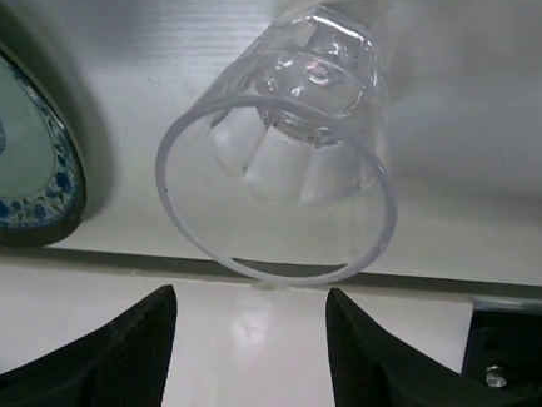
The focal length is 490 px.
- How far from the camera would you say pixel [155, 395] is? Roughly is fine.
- It's about 0.12 m away.
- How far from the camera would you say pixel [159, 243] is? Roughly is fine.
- It's about 0.27 m away.
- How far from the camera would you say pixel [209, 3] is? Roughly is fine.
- It's about 0.17 m away.
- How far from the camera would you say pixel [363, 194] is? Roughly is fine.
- It's about 0.21 m away.
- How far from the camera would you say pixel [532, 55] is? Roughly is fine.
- It's about 0.15 m away.
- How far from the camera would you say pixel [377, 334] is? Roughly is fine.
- It's about 0.10 m away.
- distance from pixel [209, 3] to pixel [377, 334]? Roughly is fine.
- About 0.12 m.
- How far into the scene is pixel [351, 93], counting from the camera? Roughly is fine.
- Roughly 0.18 m from the viewpoint.
